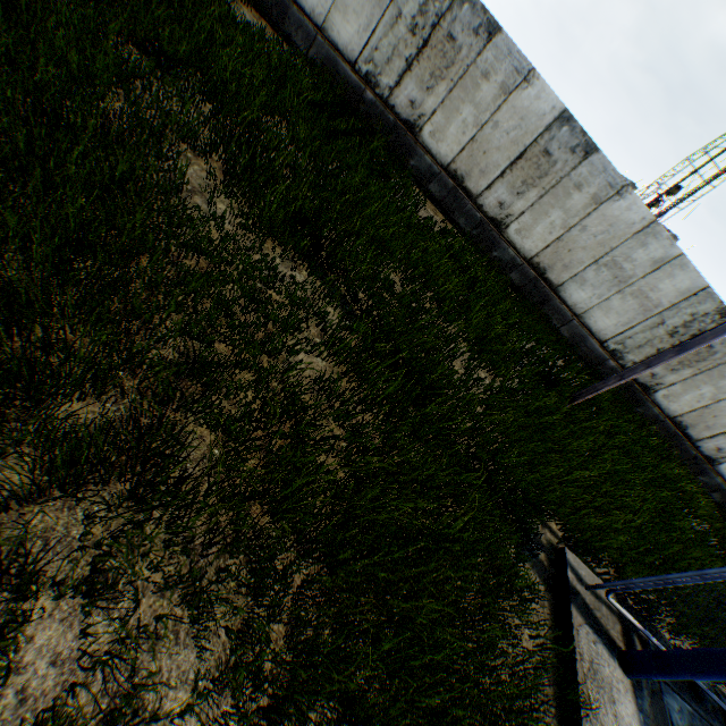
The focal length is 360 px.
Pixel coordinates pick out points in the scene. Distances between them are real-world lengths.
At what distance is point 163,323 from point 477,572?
3909mm

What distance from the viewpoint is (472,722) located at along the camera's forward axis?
2963 mm

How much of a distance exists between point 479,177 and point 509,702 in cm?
1112

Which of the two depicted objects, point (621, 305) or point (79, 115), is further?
point (621, 305)

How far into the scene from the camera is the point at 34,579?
6.74ft

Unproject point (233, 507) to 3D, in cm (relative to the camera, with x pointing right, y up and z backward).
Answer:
(-104, -116, -291)

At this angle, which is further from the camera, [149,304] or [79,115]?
[79,115]

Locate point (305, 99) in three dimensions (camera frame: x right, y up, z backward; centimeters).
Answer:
(-132, 606, -834)

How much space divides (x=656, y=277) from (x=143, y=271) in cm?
1238

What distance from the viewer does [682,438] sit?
12.3 meters

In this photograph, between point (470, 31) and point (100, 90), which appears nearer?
point (100, 90)

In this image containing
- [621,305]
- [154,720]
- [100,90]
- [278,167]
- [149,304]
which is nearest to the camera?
[154,720]

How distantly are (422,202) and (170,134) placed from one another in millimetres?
6932

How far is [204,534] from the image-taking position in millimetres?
2529

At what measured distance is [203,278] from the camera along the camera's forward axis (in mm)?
3881

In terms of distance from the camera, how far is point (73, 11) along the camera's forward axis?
195 inches

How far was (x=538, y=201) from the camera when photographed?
400 inches

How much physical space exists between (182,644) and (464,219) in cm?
1147

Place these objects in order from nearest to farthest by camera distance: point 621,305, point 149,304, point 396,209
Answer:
1. point 149,304
2. point 396,209
3. point 621,305

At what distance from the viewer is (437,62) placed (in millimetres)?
9305

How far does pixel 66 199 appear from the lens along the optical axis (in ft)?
10.4

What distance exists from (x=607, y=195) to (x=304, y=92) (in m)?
8.18

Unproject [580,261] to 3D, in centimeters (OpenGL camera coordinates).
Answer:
(634, 296, -1059)
